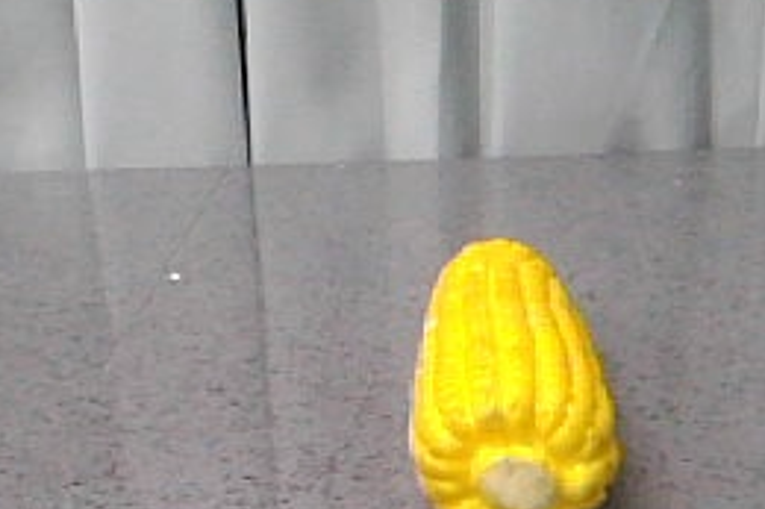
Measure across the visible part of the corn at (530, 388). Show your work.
Real size ~ 5.2 cm
Endpoints: (411, 418), (605, 370)
Size in pixels = sqrt((605 - 411)**2 + (418 - 370)**2) = 200 px
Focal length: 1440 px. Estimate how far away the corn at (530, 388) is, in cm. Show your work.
Depth = focal length * real size / size in pixels = 1440 * 5.2 / 200 = 37.4 cm
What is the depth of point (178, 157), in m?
0.787
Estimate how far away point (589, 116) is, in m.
0.761
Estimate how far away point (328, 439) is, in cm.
43.4
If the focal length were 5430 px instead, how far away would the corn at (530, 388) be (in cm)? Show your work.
Depth = focal length * real size / size in pixels = 5430 * 5.2 / 200 = 141.2 cm
